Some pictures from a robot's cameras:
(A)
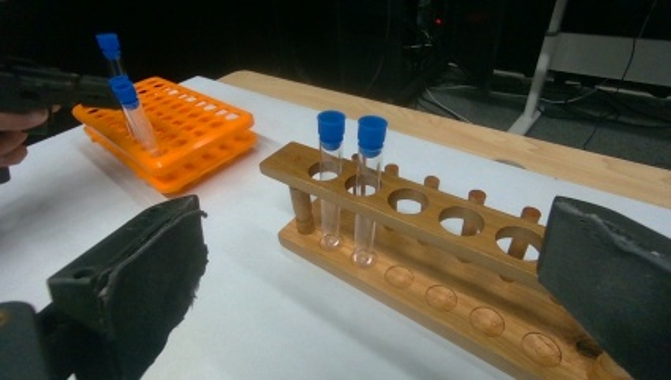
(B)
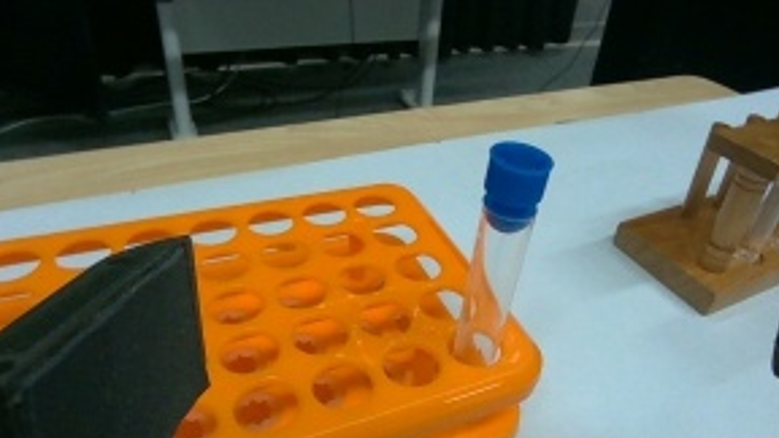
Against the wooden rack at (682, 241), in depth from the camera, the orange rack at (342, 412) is closer.
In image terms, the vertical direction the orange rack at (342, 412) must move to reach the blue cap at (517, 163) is up.
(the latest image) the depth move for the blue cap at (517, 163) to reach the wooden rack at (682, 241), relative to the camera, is farther
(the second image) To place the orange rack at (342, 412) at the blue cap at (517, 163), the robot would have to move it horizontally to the right in the image.
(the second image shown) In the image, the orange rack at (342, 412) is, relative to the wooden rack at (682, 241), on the left.
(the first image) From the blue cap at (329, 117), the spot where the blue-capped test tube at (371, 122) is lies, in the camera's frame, 0.9in right, 0.2in down and 0.3in back.
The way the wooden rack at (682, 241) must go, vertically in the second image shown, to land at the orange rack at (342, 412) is down.
